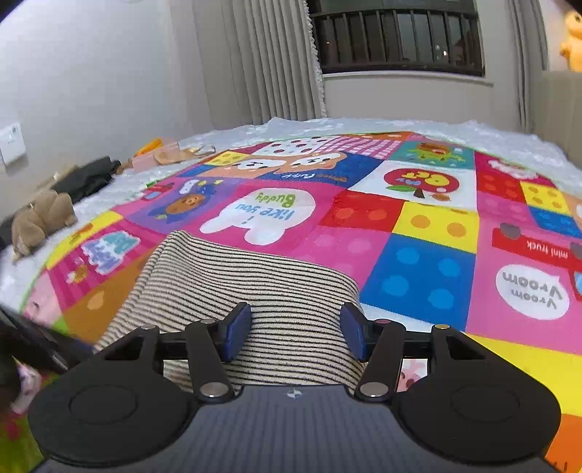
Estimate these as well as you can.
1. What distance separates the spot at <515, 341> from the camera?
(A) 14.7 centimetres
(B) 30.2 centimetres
(A)
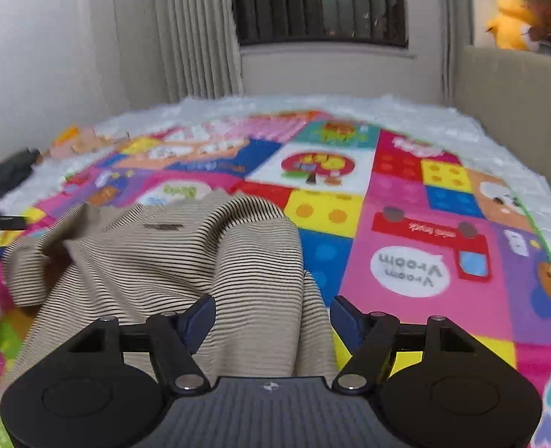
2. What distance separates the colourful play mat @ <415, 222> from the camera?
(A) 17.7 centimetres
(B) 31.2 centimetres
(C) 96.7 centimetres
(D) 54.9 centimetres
(B)
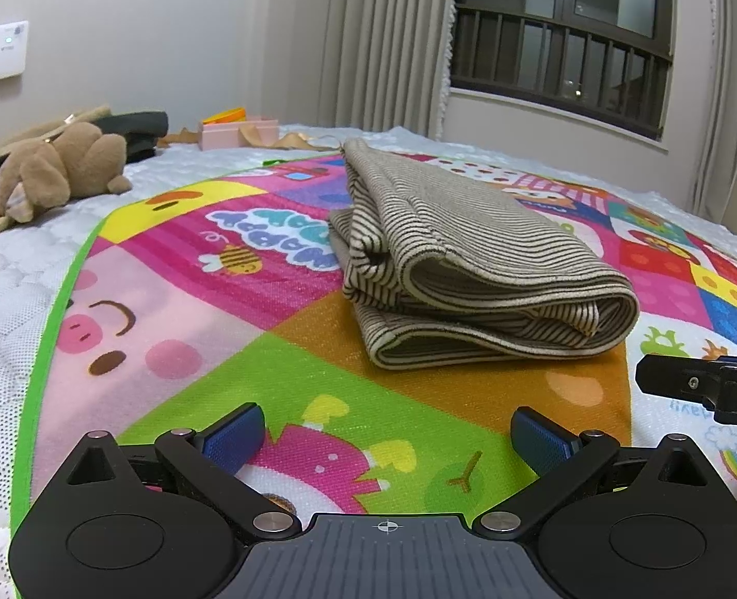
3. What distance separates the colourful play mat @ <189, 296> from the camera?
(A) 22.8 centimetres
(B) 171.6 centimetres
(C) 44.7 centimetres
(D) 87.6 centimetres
(A)
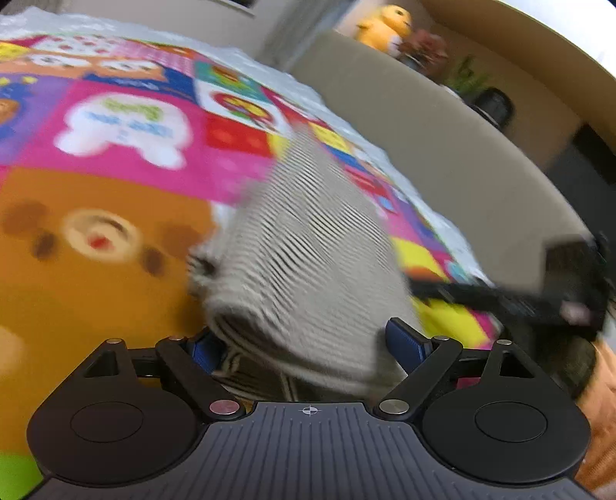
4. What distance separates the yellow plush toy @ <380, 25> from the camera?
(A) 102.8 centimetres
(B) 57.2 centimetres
(A)
